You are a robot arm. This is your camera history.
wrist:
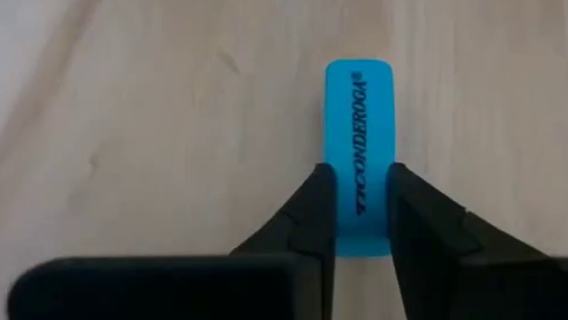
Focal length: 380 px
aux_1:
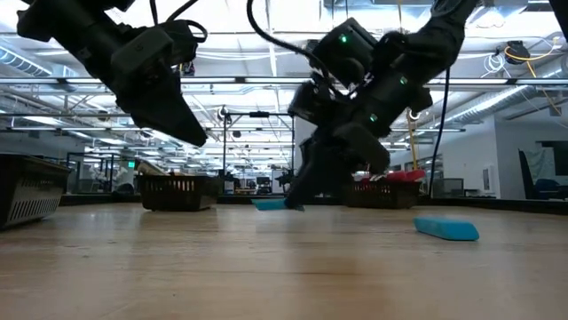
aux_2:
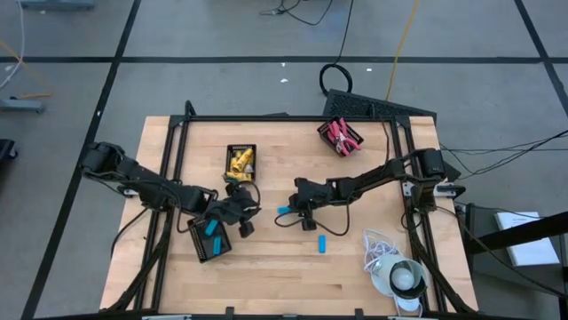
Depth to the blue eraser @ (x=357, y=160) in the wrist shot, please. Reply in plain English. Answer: Roughly 103 mm.
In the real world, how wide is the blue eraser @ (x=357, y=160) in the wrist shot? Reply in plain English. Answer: It measures about 20 mm.
